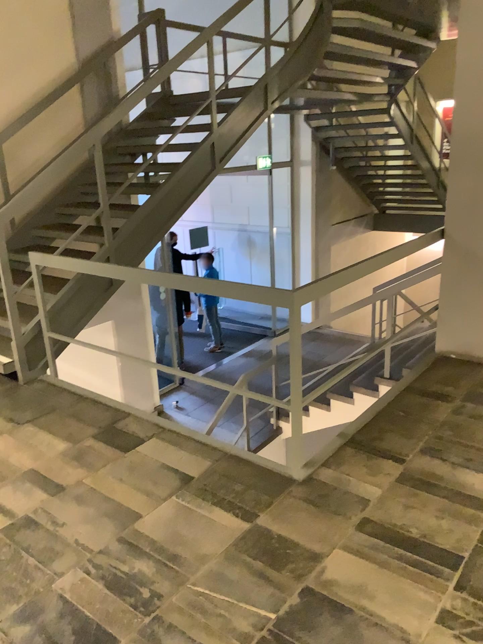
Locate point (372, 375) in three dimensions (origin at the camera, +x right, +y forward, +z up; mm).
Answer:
(776, 3145, -352)

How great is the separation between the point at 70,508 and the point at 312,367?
1328mm

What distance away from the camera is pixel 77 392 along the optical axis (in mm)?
3475

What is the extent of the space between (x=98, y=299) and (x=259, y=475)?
6.99 feet

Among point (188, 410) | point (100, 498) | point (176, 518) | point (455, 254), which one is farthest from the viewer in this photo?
point (455, 254)

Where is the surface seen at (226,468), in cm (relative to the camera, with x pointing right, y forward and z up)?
(-7, 262, -75)

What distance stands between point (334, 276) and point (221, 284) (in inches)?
22.0

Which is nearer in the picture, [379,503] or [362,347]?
[379,503]

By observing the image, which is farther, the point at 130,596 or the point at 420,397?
the point at 420,397

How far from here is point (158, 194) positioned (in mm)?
4418

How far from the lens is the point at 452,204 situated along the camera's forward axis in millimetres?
3592

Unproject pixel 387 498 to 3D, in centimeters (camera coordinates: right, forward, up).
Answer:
(64, 233, -80)

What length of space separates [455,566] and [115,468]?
1.57 meters

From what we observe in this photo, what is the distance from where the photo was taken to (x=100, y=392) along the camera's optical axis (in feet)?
11.4

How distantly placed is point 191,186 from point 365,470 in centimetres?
304

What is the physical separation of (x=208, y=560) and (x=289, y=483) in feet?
1.92

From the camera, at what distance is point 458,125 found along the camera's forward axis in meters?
3.49

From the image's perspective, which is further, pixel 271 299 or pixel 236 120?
pixel 236 120

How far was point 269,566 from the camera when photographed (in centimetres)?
199

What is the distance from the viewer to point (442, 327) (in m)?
3.77

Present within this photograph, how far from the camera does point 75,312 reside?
3.96m

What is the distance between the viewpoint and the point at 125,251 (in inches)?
161

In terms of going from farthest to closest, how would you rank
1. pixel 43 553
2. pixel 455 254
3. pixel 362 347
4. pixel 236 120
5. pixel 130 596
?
pixel 236 120
pixel 455 254
pixel 362 347
pixel 43 553
pixel 130 596
